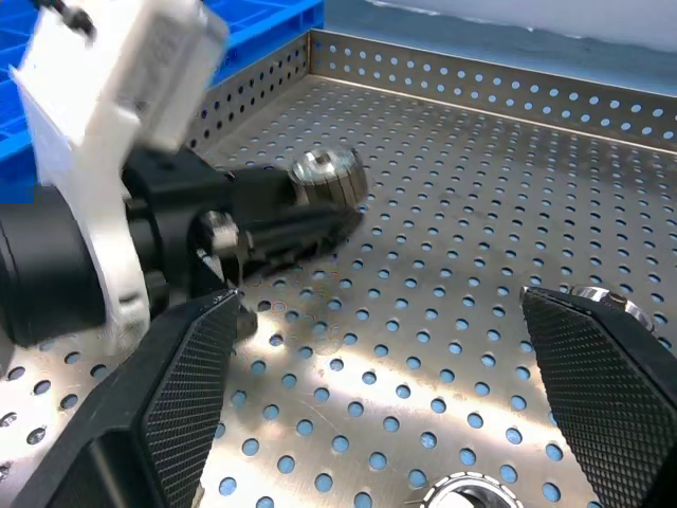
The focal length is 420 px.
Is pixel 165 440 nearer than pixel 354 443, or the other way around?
pixel 165 440

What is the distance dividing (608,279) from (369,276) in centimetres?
14.2

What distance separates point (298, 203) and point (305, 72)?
0.291m

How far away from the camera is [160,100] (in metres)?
0.106

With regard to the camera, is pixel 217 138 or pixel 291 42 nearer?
pixel 217 138

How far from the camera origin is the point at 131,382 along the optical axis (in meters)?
0.064

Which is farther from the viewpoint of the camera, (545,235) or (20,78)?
(545,235)

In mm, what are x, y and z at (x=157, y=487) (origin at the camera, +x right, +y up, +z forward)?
(-26, -35, 62)

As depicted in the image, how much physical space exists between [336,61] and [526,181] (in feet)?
0.745

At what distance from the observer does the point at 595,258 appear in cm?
25.9

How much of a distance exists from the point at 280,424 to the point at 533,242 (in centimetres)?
19.1

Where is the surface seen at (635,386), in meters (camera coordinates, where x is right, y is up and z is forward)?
(0.047, -0.020, 0.065)

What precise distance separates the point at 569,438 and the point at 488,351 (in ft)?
0.421

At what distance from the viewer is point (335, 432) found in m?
0.175

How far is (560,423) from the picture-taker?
0.085 meters

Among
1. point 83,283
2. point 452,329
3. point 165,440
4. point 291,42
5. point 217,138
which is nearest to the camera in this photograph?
point 165,440

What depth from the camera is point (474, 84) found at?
38.6 centimetres

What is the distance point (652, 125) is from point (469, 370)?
304mm

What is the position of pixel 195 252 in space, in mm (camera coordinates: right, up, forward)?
(-45, 1, 140)

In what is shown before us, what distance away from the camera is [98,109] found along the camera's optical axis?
0.319 ft

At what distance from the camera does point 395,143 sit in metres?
0.348

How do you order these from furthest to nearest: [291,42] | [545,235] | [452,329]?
[291,42], [545,235], [452,329]

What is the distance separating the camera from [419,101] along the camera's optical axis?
409 mm
